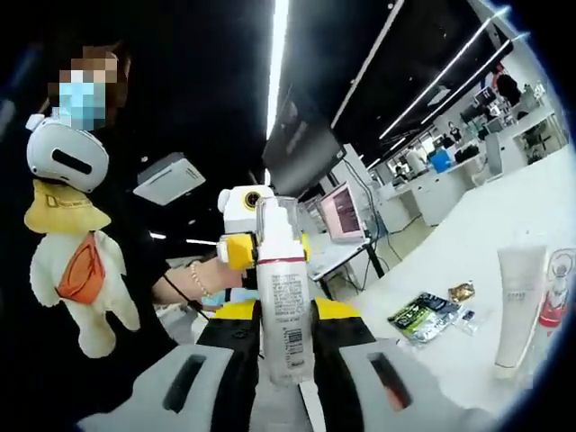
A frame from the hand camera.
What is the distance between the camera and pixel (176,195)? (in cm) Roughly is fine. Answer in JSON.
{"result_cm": 289}
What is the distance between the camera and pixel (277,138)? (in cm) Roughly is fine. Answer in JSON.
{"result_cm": 87}
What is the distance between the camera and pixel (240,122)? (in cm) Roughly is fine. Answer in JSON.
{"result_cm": 247}
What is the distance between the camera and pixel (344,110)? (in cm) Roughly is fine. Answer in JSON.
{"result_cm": 328}
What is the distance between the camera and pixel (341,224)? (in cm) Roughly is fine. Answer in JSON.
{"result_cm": 82}
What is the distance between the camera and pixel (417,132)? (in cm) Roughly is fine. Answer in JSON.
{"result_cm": 447}
